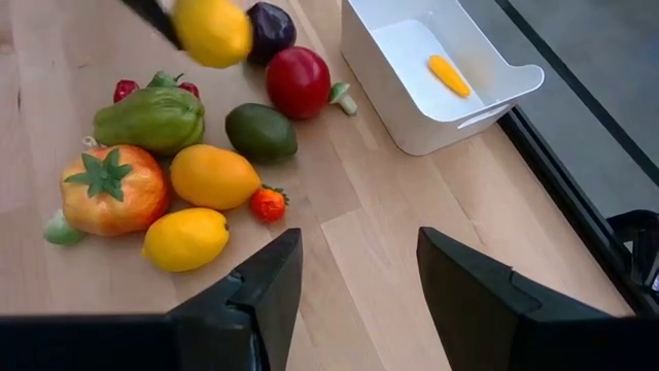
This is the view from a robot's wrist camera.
Question: Checking: how far is the white bin at (396, 31) from the lemon at (186, 238)? Give it in centimetres. Roughly is fine.
Answer: 35 centimeters

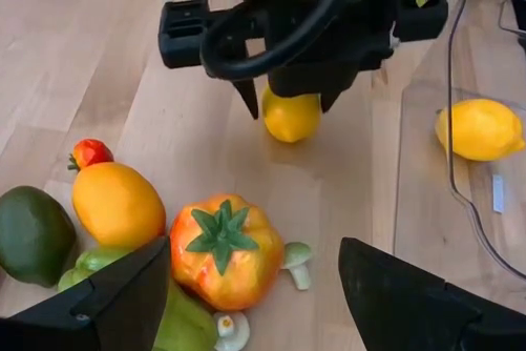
Question: Checking: how far is the lemon at (291, 115) from the orange pepper at (226, 238)? Give it in centimetres. Roughly is fine.
Answer: 13 centimeters

